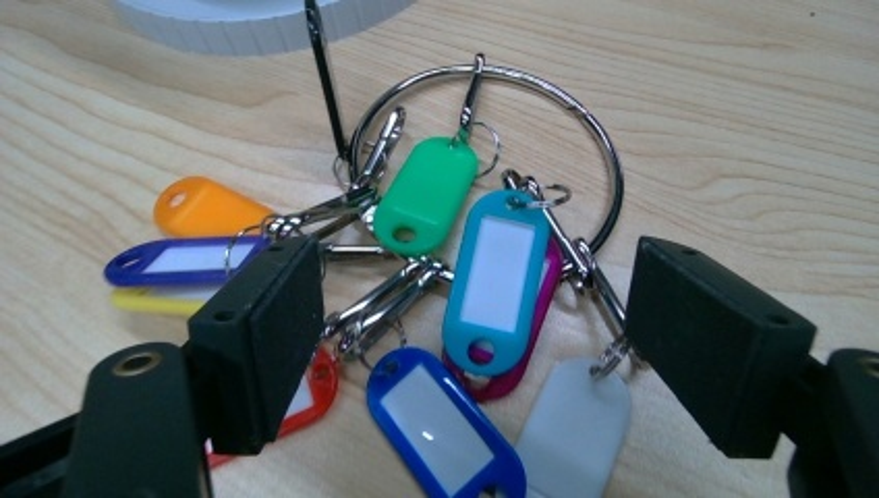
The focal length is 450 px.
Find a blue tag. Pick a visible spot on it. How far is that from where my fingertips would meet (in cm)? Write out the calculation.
Where the fingertips would meet: pixel (474, 275), depth ≈ 11.2 cm
Blue tag: pixel (463, 461), depth ≈ 10.5 cm
Ahead = object depth - fingertip depth = 10.5 - 11.2 = -0.7 cm
Right of the fingertips ≈ -0.3 cm
Down from the fingertips ≈ 4.3 cm
Total distance = √(ahead² + right² + down²) = √((-0.7)² + (-0.3)² + 4.3²) = 4.4 cm
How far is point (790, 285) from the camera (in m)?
0.127
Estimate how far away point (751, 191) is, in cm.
14.1
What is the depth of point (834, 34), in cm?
17.1
